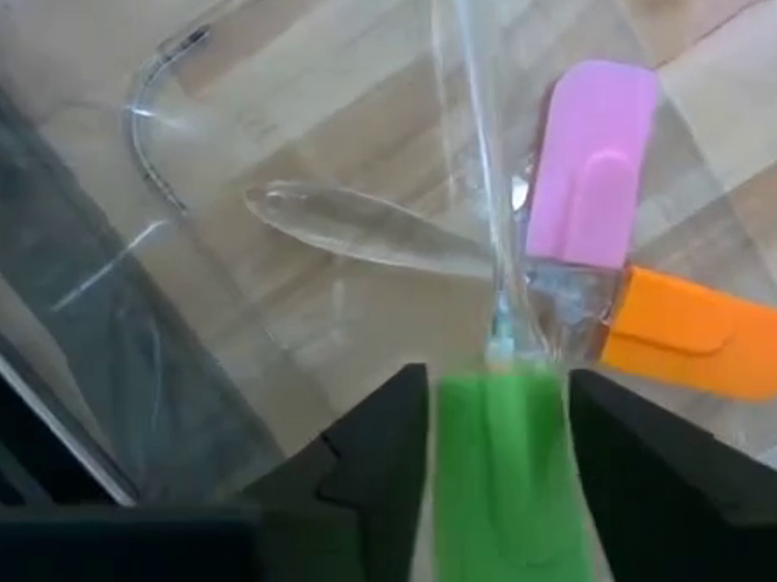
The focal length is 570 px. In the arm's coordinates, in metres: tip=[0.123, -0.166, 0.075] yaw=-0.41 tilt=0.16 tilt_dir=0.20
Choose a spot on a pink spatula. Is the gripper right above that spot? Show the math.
Pink spatula: at (591, 164)
Spot straight below the gripper: (499, 389)
Gap right in the picture: about 0.043 m
Gap up in the picture: about 0.039 m
Picture right, in the arm's axes = (cos(yaw), sin(yaw)) = (cos(-0.41), sin(-0.41)) = (0.917, -0.399)
Picture up, in the arm's axes = (-sin(yaw), cos(yaw)) = (0.399, 0.917)
Move = gap right * picture right + gap up * picture up = 0.043 * (0.917, -0.399) + 0.039 * (0.399, 0.917) = (0.055, 0.019) m
Goal = tip + move = (0.123, -0.166) + (0.055, 0.019) = (0.178, -0.147) m
Distance to move = sqrt(0.055^2 + 0.019^2) = 0.058 m
Lined up (within 0.02 m)? 0.058 >= 0.02, so no
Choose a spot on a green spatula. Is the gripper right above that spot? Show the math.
Green spatula: at (504, 469)
Spot straight below the gripper: (499, 389)
Gap right in the picture: about -0.002 m
Gap up in the picture: about -0.012 m
Picture right, in the arm's axes = (cos(yaw), sin(yaw)) = (cos(-0.41), sin(-0.41)) = (0.917, -0.399)
Picture up, in the arm's axes = (-sin(yaw), cos(yaw)) = (0.399, 0.917)
Move = gap right * picture right + gap up * picture up = -0.002 * (0.917, -0.399) + (-0.012) * (0.399, 0.917) = (-0.007, -0.010) m
Goal = tip + move = (0.123, -0.166) + (-0.007, -0.010) = (0.116, -0.176) m
Distance to move = sqrt((-0.007)^2 + (-0.010)^2) = 0.012 m
Lined up (within 0.02 m)? 0.012 < 0.02, so yes
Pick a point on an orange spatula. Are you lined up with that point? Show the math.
Orange spatula: at (706, 328)
Spot straight below the gripper: (499, 389)
Gap right in the picture: about 0.080 m
Gap up in the picture: about -0.012 m, ignoring height (the point only appears above the landing spot because of the viewpoint)
Picture right, in the arm's axes = (cos(yaw), sin(yaw)) = (cos(-0.41), sin(-0.41)) = (0.917, -0.399)
Picture up, in the arm's axes = (-sin(yaw), cos(yaw)) = (0.399, 0.917)
Move = gap right * picture right + gap up * picture up = 0.080 * (0.917, -0.399) + (-0.012) * (0.399, 0.917) = (0.069, -0.043) m
Goal = tip + move = (0.123, -0.166) + (0.069, -0.043) = (0.192, -0.209) m
Distance to move = sqrt(0.069^2 + (-0.043)^2) = 0.081 m
Lined up (within 0.02 m)? 0.081 >= 0.02, so no
